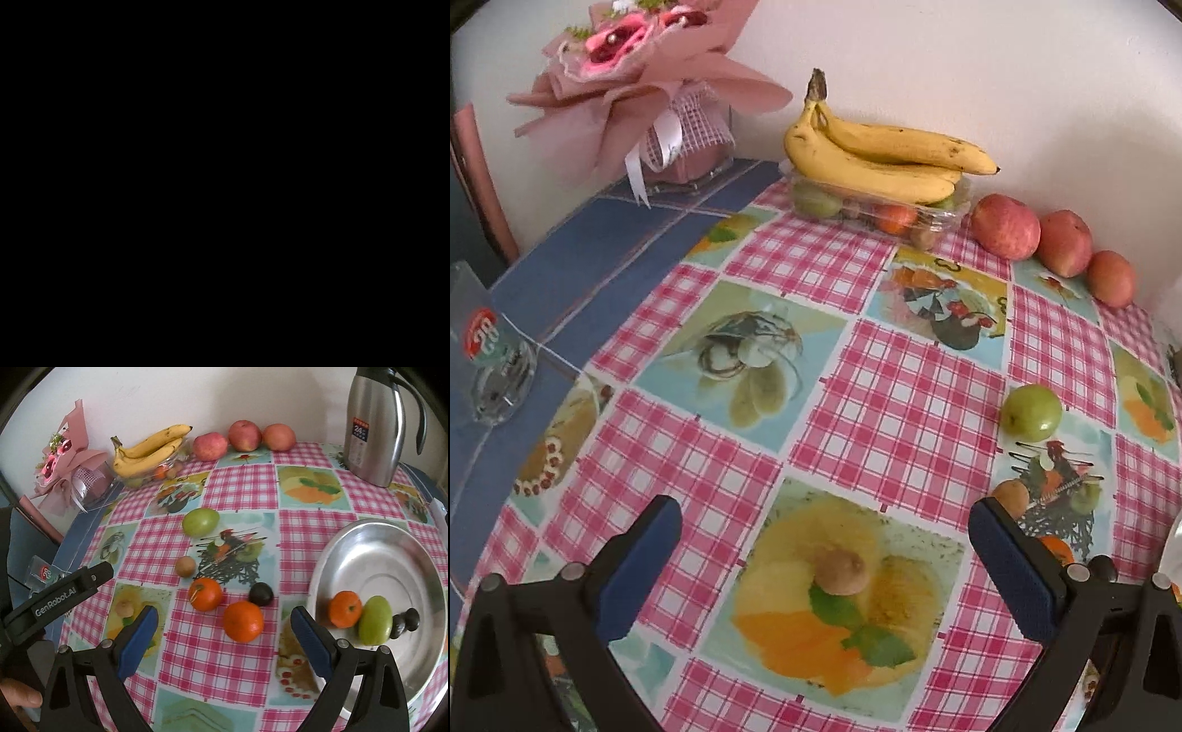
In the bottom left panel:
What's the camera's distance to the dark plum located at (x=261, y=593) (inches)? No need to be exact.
6 inches
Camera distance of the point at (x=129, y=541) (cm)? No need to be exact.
29 centimetres
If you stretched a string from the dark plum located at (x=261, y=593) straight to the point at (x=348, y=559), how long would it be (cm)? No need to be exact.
12 centimetres
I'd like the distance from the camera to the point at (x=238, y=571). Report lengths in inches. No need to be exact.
8 inches
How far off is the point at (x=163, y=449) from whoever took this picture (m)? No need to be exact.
0.31 metres
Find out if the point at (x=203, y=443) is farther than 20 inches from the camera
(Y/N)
N
